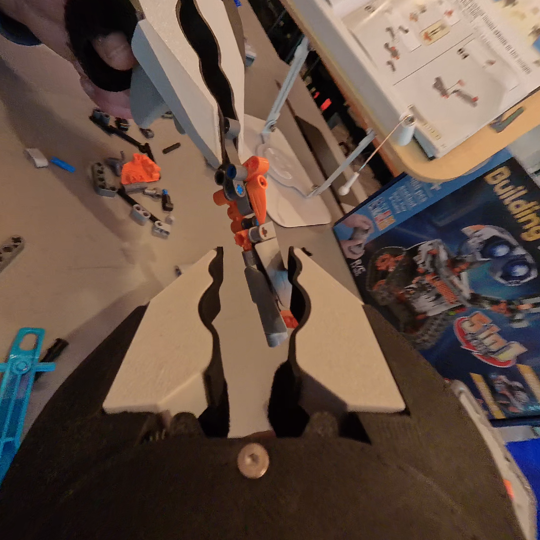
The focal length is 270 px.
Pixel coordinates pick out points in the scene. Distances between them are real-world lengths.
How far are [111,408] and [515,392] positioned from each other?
381 millimetres

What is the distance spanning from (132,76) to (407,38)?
306 mm

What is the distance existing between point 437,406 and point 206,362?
0.188ft

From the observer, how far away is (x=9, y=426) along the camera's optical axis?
120 millimetres

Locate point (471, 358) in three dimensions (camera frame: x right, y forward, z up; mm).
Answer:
(228, 316, -101)

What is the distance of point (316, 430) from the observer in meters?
0.058

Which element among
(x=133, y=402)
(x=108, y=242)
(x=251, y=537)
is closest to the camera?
(x=251, y=537)

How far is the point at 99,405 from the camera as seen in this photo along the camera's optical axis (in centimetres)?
5.9

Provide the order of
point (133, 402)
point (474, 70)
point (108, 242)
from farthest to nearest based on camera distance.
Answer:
point (474, 70), point (108, 242), point (133, 402)

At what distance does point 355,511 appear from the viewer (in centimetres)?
4.3

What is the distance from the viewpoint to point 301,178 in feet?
1.562

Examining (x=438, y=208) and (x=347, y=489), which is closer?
(x=347, y=489)

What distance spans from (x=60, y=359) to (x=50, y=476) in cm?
13.5

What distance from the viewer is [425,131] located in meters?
0.293

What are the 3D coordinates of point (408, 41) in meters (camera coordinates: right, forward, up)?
(0.147, 0.302, 0.246)

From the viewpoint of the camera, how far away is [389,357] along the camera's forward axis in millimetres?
76

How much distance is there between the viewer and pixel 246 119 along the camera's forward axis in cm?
45.5

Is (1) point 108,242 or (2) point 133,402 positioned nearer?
(2) point 133,402

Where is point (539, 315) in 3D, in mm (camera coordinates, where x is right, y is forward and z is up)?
(269, 283, -46)

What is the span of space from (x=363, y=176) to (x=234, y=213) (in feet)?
8.802

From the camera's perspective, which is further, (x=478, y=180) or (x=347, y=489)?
(x=478, y=180)

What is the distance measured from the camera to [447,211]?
1.151ft

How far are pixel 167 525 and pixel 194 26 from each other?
202mm
